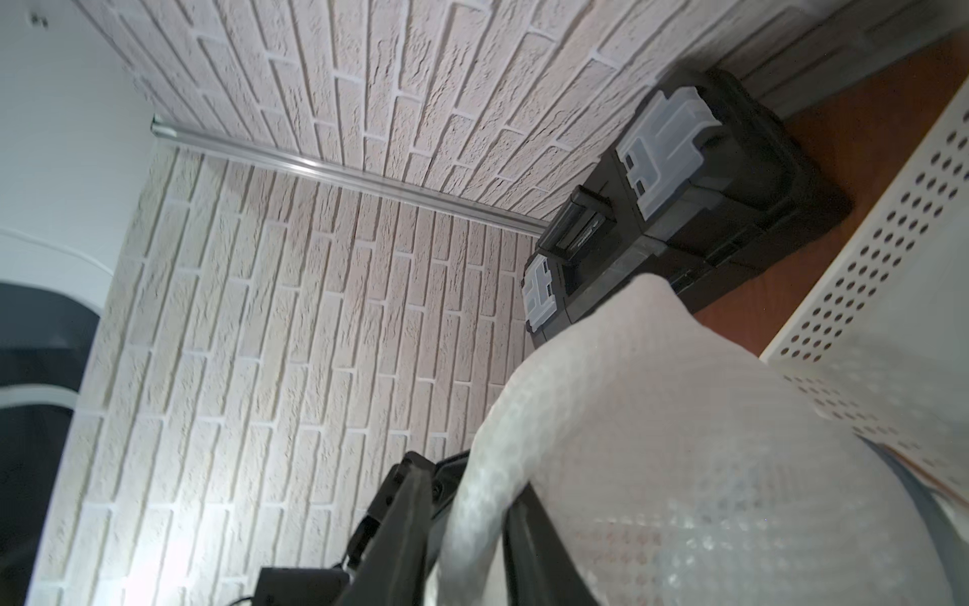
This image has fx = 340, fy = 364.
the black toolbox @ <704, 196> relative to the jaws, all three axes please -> Right by 236 mm, up by 20 mm, forward by 287 mm
